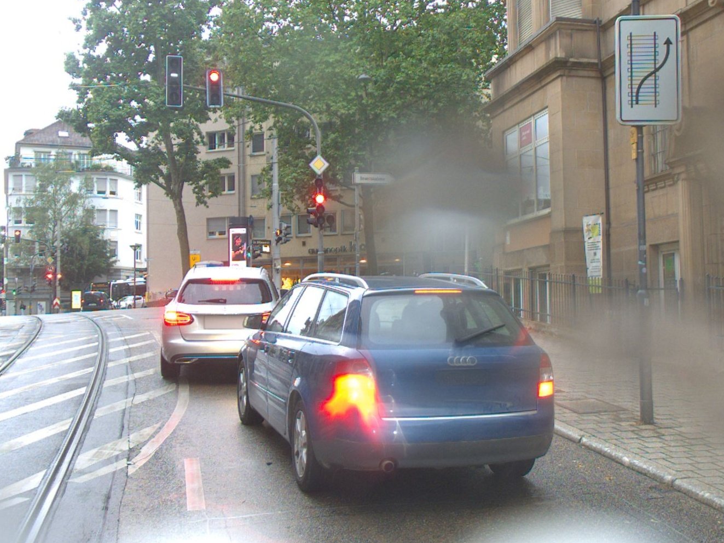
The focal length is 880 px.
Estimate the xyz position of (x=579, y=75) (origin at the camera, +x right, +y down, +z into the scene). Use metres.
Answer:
(4.51, -3.87, 18.23)

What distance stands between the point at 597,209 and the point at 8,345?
40.0 feet

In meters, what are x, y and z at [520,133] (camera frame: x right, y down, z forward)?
(3.69, -3.06, 20.46)

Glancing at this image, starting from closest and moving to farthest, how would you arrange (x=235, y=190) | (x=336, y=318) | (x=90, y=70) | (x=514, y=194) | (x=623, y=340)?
(x=336, y=318) < (x=623, y=340) < (x=514, y=194) < (x=90, y=70) < (x=235, y=190)

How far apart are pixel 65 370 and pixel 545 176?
43.1 ft

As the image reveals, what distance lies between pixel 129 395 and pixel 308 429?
16.6 ft

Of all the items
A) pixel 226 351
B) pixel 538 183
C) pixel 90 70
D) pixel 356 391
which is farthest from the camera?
pixel 90 70

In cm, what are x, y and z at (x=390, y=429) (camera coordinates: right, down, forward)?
(17, 92, 542)

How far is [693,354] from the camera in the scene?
45.5 ft

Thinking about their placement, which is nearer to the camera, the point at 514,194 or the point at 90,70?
the point at 514,194

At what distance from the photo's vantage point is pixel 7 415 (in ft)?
30.6

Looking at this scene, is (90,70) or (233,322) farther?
(90,70)

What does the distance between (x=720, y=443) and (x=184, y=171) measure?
157 ft

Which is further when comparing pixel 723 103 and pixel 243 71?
pixel 243 71

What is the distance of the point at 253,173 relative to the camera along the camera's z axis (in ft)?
207

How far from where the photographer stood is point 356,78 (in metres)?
42.8

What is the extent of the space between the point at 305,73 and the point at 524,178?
26.7 m

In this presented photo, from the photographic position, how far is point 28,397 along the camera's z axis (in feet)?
34.1

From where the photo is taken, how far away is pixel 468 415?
219 inches

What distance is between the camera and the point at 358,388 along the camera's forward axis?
548 cm

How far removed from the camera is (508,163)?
21.4 m

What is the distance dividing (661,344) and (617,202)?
3466 millimetres

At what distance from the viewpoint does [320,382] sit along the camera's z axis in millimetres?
5965
